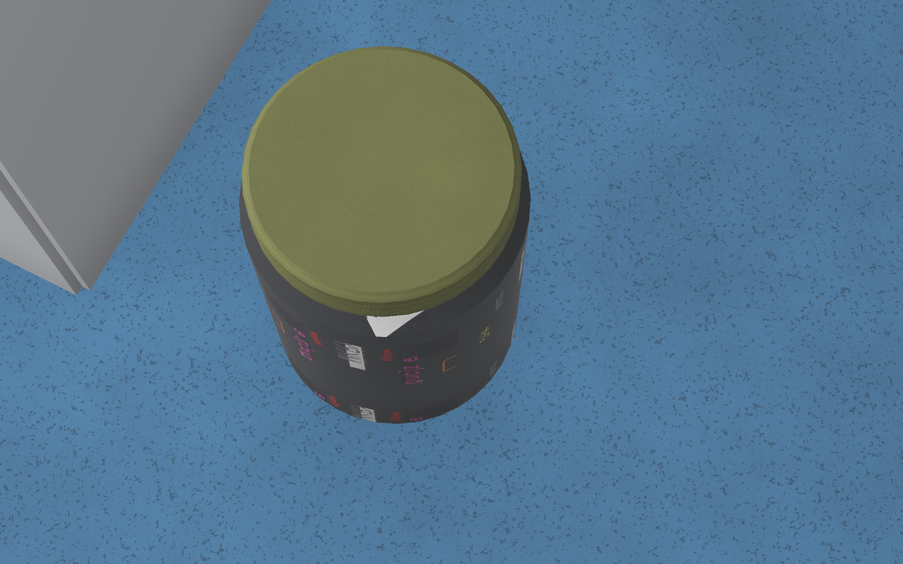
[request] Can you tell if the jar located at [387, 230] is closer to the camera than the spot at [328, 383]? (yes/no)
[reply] yes
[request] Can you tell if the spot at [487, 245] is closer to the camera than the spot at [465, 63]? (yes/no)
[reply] yes
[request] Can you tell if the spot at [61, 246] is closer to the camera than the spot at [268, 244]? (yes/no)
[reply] no
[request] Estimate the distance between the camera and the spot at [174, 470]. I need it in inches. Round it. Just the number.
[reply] 18
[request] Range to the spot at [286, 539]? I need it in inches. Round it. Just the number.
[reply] 18
